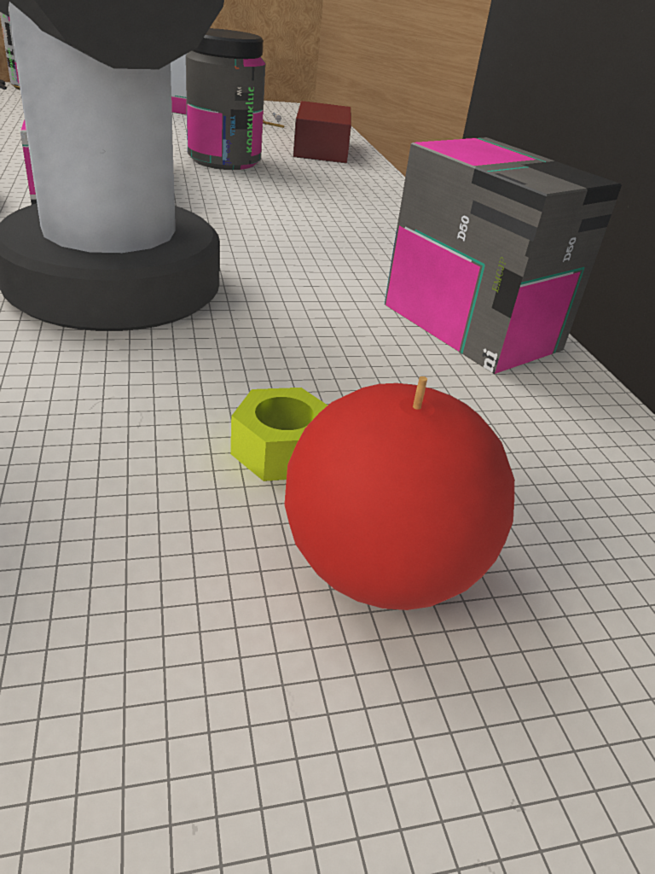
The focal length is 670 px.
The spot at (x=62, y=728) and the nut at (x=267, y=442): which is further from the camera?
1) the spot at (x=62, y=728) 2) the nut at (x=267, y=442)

2) the nut at (x=267, y=442)

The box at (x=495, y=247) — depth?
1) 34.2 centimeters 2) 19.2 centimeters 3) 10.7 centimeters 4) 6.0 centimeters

1) 34.2 centimeters

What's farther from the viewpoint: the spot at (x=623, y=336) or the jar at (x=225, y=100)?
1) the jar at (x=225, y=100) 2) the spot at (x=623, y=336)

2) the spot at (x=623, y=336)

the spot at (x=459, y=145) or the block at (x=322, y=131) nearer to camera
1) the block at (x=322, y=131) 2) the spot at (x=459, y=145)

2) the spot at (x=459, y=145)

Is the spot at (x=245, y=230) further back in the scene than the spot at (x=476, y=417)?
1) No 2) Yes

2) Yes

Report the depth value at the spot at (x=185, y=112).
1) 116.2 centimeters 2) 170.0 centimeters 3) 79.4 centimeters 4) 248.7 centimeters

3) 79.4 centimeters

